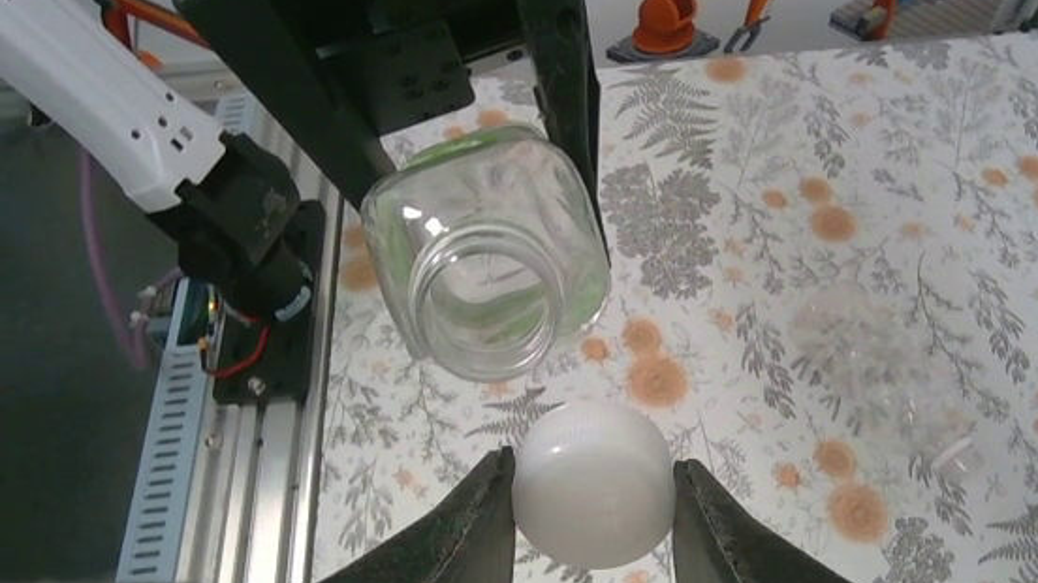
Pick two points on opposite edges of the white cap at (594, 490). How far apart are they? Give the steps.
Physical span ≈ 3.3 cm
Opposite edges: (594, 401), (594, 568)
Span in the image = 568 - 401 = 167 px
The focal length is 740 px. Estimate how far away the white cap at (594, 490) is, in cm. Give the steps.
Distance from the camera = focal length × physical span / span in the image = 740 × 3.3 / 167 = 14.6 cm
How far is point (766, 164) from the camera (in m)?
0.680
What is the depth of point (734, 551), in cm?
9.4
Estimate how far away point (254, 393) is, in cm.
55.8
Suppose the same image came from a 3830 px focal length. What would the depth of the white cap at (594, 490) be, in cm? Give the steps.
Distance from the camera = focal length × physical span / span in the image = 3830 × 3.3 / 167 = 75.7 cm
